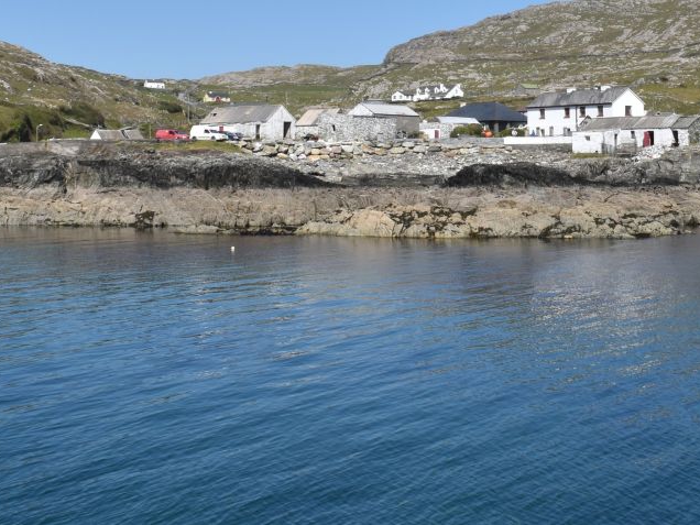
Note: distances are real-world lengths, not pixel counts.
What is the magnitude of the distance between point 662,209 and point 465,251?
18.9 metres

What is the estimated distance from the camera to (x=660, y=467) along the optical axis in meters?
21.5

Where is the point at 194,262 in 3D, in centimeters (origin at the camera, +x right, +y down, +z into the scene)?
(-865, 0, 6140)

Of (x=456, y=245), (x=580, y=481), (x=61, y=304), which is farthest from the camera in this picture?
(x=456, y=245)

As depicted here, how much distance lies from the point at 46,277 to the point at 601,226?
36.6 m

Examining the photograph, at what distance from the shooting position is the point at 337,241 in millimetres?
73552

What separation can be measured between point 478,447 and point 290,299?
23131 millimetres

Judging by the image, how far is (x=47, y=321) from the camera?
4104 centimetres

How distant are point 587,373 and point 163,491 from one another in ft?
45.1

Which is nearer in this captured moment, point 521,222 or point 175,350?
point 175,350

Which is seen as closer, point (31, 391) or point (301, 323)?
point (31, 391)

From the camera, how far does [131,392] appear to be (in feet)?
95.9

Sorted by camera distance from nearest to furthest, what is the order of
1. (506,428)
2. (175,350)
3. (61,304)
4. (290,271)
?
(506,428) < (175,350) < (61,304) < (290,271)

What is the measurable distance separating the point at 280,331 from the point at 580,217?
4003cm

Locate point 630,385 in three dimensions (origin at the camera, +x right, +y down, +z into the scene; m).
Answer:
(7.57, 3.34, 28.41)

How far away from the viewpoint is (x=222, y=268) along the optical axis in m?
58.3

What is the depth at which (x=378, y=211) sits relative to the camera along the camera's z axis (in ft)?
258

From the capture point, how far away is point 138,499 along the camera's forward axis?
20.7 m

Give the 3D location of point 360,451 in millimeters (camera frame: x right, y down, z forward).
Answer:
(240, 4084, 23228)

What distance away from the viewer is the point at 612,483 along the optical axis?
20.7 meters

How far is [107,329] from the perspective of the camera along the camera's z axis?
39.3m

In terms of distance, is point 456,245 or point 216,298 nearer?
point 216,298

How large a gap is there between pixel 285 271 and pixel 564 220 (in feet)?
81.8
